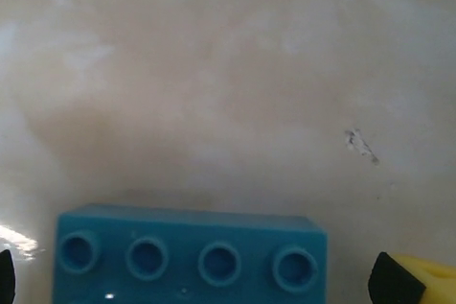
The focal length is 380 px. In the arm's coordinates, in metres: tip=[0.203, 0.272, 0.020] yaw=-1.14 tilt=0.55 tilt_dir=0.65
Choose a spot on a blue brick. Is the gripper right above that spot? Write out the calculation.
Blue brick: pixel (190, 286)
Where the gripper would land: (190, 274)
Gap right in the image ≈ 0.001 m
Gap up in the image ≈ 0.000 m
Image right, in the arm's axes = (cos(yaw), sin(yaw)) = (cos(-1.14), sin(-1.14)) = (0.418, -0.909)
Image up, in the arm's axes = (-sin(yaw), cos(yaw)) = (0.909, 0.418)
Move = gap right * image right + gap up * image up = 0.001 * (0.418, -0.909) + 0.000 * (0.909, 0.418) = (0.000, -0.001) m
Goal = tip + move = (0.203, 0.272) + (0.000, -0.001) = (0.203, 0.271) m
Distance to move = sqrt(0.000^2 + (-0.001)^2) = 0.001 m
Lined up (within 0.02 m)? 0.001 < 0.02, so yes
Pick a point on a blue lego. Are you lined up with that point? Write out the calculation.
Blue lego: pixel (188, 237)
Where the gripper would land: (190, 274)
Gap right in the image ≈ 0.001 m
Gap up in the image ≈ 0.011 m
Image right, in the arm's axes = (cos(yaw), sin(yaw)) = (cos(-1.14), sin(-1.14)) = (0.418, -0.909)
Image up, in the arm's axes = (-sin(yaw), cos(yaw)) = (0.909, 0.418)
Move = gap right * image right + gap up * image up = 0.001 * (0.418, -0.909) + 0.011 * (0.909, 0.418) = (0.010, 0.004) m
Goal = tip + move = (0.203, 0.272) + (0.010, 0.004) = (0.213, 0.276) m
Distance to move = sqrt(0.010^2 + 0.004^2) = 0.011 m
Lined up (within 0.02 m)? 0.011 < 0.02, so yes
